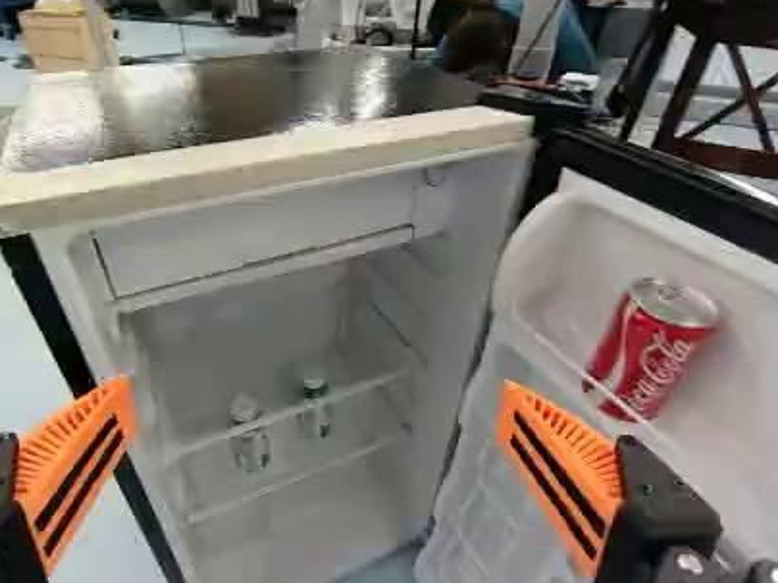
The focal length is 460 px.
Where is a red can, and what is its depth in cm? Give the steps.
Position in the image: (653, 351)
Edges: (601, 408), (686, 287)
Apparent size = √((686 - 601)² + (408 - 287)²) = 148 px
Actual size ≈ 10.9 cm
Distance = focal length × actual size / apparent size = 460 × 10.9 / 148 = 33.9 cm
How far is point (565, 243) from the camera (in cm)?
41.0
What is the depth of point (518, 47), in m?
1.543
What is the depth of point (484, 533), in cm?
57.2
